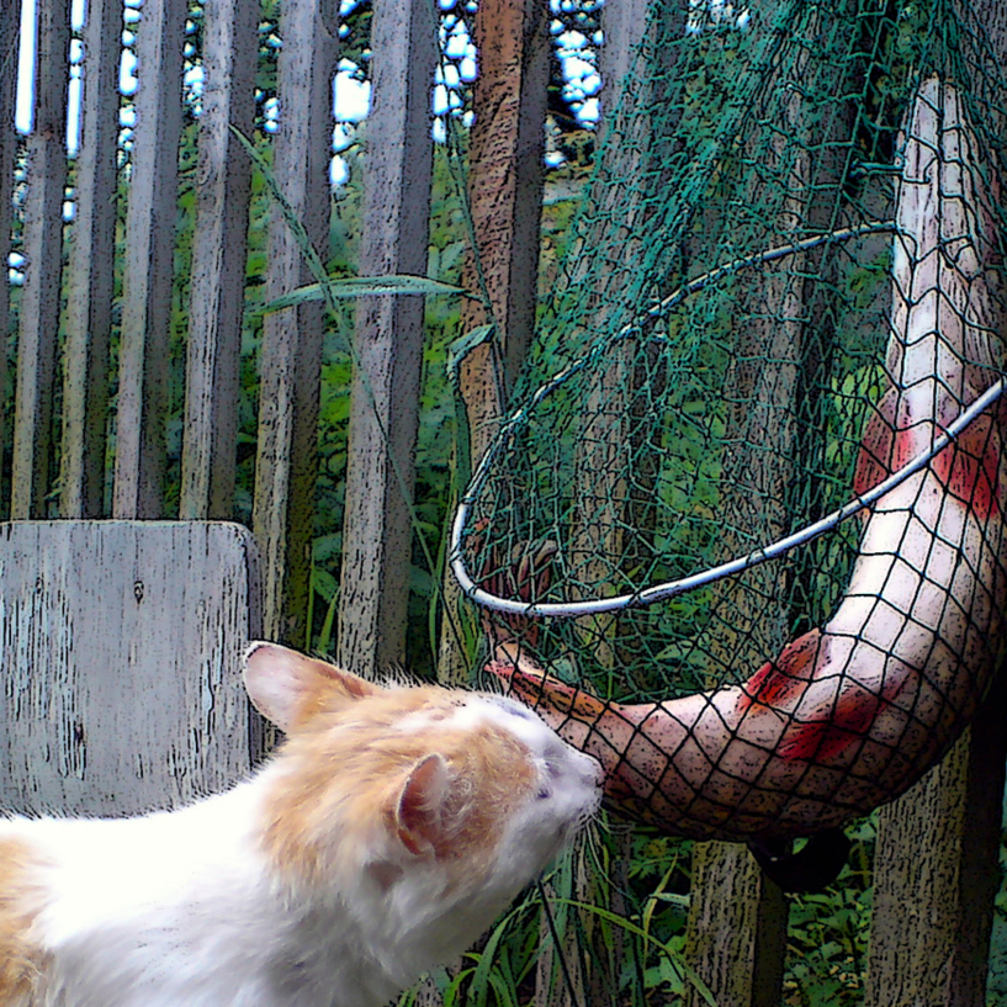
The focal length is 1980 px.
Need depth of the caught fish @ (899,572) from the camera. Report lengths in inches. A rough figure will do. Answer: about 43 in
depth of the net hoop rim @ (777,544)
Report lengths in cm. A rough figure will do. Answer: about 106 cm
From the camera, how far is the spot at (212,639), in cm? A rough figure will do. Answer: about 151 cm
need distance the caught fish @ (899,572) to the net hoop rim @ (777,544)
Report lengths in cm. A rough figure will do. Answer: about 7 cm
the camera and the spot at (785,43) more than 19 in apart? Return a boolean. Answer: true
